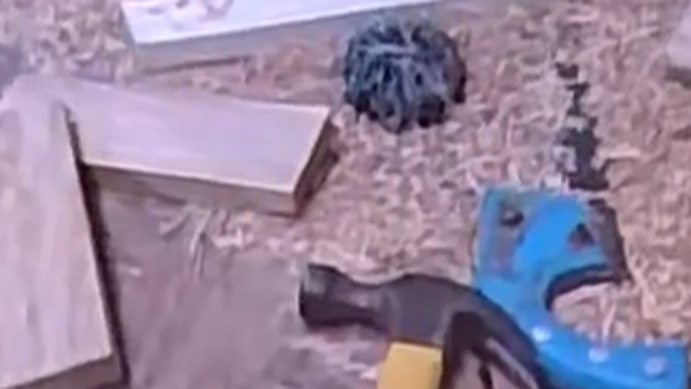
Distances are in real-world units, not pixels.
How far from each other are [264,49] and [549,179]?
0.192 meters

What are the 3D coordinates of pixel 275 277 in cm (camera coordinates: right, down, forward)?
(-3.7, 4.4, 80.6)

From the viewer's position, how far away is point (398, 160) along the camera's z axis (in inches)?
33.35

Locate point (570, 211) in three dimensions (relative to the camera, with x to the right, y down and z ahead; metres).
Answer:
(0.122, 0.009, 0.815)

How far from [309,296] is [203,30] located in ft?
0.727

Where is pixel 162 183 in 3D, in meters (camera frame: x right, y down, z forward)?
(-0.099, -0.006, 0.822)

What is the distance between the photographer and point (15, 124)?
83.1cm

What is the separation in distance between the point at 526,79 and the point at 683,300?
18.6cm

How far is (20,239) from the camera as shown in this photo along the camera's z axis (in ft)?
2.612

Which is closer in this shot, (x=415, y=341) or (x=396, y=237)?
(x=415, y=341)

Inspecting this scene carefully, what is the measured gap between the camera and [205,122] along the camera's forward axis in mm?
852

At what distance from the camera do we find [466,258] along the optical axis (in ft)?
2.606

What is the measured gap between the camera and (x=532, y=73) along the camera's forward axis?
0.898 meters

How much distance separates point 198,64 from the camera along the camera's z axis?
90.4 centimetres

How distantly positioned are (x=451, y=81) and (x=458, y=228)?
0.399 ft

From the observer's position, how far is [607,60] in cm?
89.6

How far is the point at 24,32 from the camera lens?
37.54 inches

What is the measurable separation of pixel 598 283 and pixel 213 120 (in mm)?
234

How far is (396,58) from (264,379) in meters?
0.227
